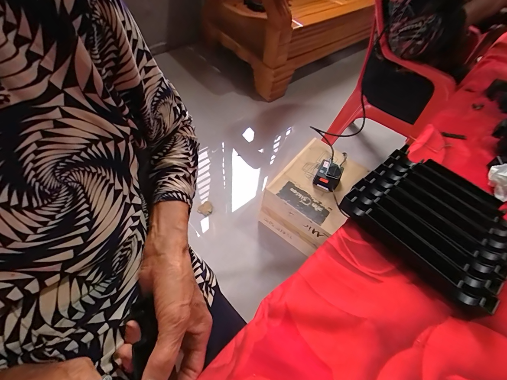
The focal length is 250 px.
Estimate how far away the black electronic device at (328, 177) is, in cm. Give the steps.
Edge pixels: (333, 162), (322, 187)
Physical span ~ 9.0 cm
Span in pixels = sqrt((333 - 322)**2 + (187 - 162)**2) = 27 px
Depth = focal length * physical span / span in pixels = 250 * 9.0 / 27 = 83.3 cm
